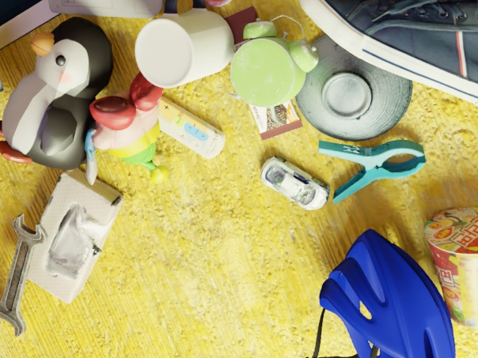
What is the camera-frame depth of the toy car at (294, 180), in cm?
89.2
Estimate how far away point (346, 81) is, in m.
0.796
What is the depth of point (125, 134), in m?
0.845
